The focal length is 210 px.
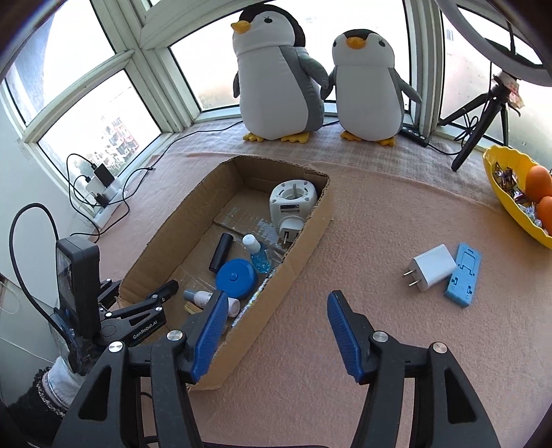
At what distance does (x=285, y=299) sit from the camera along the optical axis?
0.22 m

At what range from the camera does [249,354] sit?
0.652 ft

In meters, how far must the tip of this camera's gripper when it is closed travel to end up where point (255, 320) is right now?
0.06

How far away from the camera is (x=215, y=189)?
0.30m

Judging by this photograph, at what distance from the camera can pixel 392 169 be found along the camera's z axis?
0.29 meters

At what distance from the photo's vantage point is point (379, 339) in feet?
0.23

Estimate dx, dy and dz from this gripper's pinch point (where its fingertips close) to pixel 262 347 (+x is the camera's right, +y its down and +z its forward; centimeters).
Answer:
(-1.6, 7.5, 7.1)

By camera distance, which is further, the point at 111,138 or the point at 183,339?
the point at 111,138

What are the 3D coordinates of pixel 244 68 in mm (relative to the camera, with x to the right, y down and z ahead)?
(-61, -318, 298)

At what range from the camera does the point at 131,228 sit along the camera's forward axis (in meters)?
0.38

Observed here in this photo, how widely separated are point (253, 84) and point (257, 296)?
0.37 meters

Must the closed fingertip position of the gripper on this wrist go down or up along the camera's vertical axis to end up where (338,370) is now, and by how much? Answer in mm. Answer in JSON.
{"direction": "down", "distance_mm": 88}

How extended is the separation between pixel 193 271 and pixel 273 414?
0.667 feet

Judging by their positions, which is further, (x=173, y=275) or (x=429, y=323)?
(x=173, y=275)

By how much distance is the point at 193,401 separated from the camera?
0.580ft

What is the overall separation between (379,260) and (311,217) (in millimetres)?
97

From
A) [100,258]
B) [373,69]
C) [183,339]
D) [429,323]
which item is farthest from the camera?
[100,258]

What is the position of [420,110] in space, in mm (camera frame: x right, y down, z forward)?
(276, -249, 283)

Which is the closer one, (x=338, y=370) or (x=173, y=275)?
(x=338, y=370)

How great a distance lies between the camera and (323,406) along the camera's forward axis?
15.2cm

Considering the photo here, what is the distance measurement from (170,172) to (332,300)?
0.50 m

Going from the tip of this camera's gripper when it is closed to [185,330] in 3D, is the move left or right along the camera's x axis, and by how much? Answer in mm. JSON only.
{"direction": "left", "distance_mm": 40}

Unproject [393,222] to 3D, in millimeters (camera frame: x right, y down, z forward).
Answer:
(145, -22, 238)

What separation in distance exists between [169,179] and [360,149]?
0.41 meters

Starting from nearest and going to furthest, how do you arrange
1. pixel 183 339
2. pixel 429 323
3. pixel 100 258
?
pixel 183 339 < pixel 429 323 < pixel 100 258

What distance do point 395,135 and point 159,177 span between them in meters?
0.54

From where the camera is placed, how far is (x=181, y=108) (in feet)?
1.81
